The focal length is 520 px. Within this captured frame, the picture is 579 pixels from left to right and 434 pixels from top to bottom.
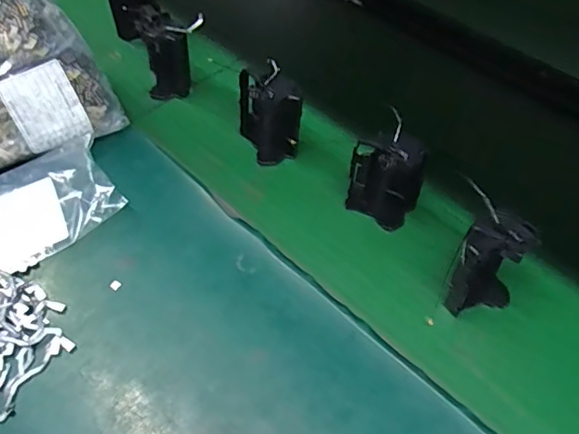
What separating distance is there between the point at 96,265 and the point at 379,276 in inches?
7.98

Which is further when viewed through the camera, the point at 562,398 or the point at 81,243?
the point at 81,243

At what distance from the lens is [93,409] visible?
1.039ft

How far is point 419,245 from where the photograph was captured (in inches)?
15.69

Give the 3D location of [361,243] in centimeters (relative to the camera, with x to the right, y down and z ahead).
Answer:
(5.4, 2.0, 39.1)

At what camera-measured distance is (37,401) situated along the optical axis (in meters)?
0.320

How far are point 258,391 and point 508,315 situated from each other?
0.180 m

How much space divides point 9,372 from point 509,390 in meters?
0.318

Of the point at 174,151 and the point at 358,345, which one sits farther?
the point at 174,151

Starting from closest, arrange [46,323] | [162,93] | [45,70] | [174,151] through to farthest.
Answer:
[46,323], [45,70], [174,151], [162,93]

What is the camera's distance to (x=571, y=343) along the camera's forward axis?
0.351 meters

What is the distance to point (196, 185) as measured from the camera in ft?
1.338

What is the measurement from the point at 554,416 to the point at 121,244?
0.313 metres

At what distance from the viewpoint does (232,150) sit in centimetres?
44.1

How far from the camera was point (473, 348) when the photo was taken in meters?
0.348

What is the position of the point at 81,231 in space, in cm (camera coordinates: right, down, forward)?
(-15.0, 1.1, 37.6)

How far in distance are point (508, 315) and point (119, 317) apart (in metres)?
0.267

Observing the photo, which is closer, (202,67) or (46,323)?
(46,323)

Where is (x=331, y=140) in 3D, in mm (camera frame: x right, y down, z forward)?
(37, -67, 455)

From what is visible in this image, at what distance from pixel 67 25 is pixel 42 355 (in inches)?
9.97

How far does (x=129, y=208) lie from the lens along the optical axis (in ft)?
1.279

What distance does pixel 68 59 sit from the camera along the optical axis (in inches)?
15.60

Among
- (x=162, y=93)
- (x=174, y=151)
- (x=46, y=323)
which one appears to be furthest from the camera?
(x=162, y=93)
